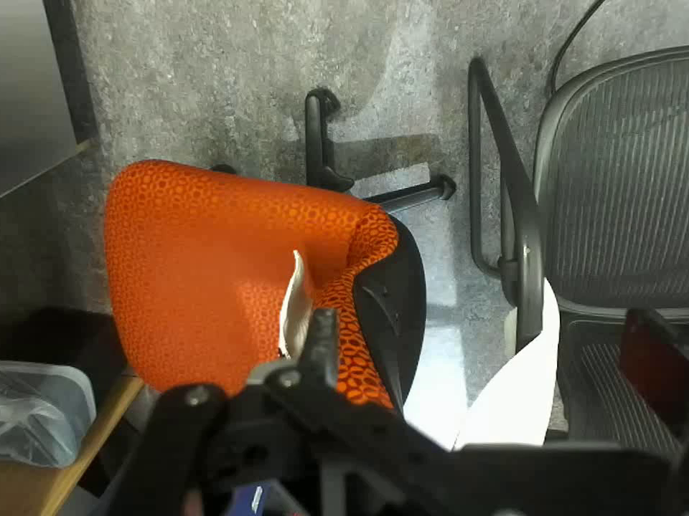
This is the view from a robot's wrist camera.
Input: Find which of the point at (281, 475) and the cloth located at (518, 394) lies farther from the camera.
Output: cloth located at (518, 394)
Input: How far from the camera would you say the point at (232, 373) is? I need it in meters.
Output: 1.025
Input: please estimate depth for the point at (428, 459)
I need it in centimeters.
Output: 8.2
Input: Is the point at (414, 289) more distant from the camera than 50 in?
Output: no
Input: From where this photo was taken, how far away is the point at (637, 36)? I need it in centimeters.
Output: 103.7
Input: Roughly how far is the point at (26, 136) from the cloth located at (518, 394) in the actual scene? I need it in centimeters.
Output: 108.2
